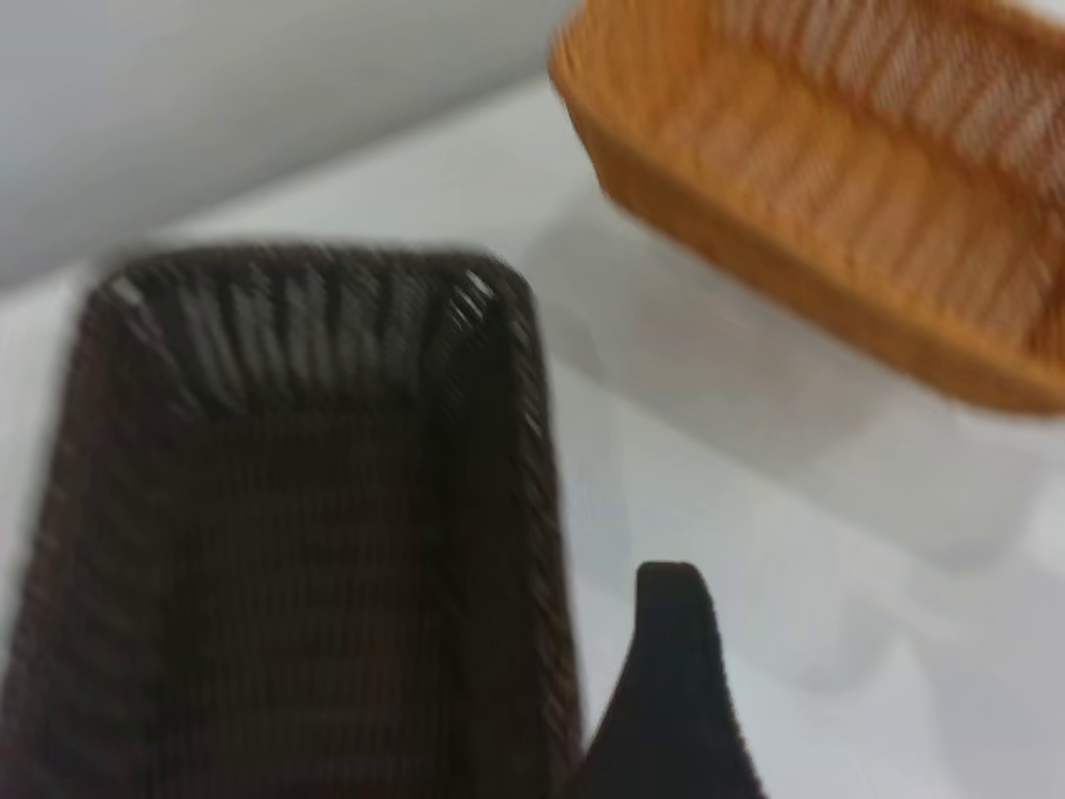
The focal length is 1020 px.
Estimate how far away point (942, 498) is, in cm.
55.1
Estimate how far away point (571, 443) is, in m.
0.545
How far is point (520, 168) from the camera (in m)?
0.663
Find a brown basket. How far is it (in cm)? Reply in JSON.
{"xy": [293, 591], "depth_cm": 47.1}
